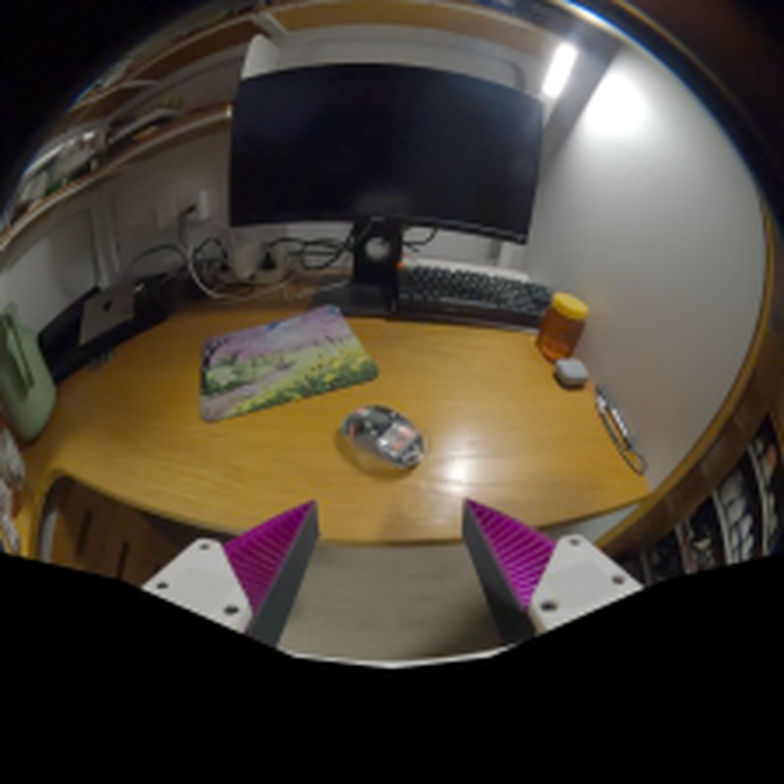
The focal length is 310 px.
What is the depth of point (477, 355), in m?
0.52
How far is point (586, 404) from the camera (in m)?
0.45
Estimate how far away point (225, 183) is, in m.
0.57
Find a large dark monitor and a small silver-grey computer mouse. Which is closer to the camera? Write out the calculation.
Large dark monitor: at (383, 148), depth ≈ 38.7 cm
Small silver-grey computer mouse: at (383, 432), depth ≈ 32.9 cm
Comparison: 32.9 < 38.7
Closer: small silver-grey computer mouse
